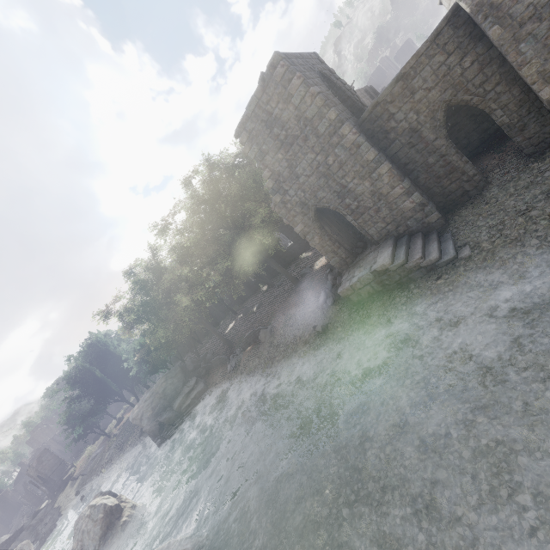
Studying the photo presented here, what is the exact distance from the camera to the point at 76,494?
1406 inches

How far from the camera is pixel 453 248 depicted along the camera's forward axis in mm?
11539

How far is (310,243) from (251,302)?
21080 mm

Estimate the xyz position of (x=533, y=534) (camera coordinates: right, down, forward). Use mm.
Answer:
(4937, 4970, 5258)

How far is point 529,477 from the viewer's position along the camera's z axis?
19.1ft

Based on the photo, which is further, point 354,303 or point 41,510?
point 41,510

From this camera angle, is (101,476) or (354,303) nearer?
(354,303)

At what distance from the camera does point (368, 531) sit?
24.5ft

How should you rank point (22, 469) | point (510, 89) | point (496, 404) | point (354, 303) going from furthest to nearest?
point (22, 469), point (354, 303), point (510, 89), point (496, 404)

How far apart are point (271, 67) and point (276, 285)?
2166 cm

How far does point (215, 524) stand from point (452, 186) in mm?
19351

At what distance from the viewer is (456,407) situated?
798 centimetres

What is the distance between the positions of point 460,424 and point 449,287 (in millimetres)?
5235

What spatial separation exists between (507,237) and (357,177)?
648 centimetres

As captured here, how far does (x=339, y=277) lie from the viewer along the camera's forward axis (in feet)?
56.0

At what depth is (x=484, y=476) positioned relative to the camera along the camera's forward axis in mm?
6434

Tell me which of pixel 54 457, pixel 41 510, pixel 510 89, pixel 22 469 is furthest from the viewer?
pixel 22 469

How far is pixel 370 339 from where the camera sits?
496 inches

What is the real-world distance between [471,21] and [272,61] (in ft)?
24.3

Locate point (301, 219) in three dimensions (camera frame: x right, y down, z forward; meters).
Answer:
(1.52, -3.20, 15.90)

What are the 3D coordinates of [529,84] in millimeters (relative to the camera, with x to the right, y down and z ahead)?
(8744, -6533, 9438)

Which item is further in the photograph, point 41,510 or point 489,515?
point 41,510

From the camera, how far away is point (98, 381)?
3519cm
